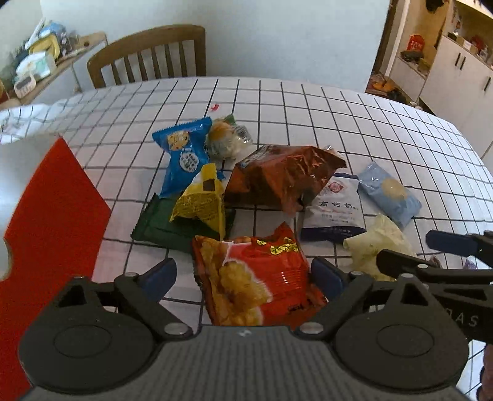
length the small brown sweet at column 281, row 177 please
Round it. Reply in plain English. The longest visible dimension of the small brown sweet at column 281, row 177 is 8 cm.
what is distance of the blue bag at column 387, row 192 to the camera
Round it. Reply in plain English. The blue bag at column 387, row 192 appears at a camera distance of 22 cm.
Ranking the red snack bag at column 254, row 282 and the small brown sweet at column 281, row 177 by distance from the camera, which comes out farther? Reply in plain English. Looking at the red snack bag at column 254, row 282 and the small brown sweet at column 281, row 177, the one further back is the small brown sweet.
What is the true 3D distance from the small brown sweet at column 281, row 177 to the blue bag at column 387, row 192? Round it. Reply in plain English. A string stretched from the small brown sweet at column 281, row 177 to the blue bag at column 387, row 192 would measure 14 cm.
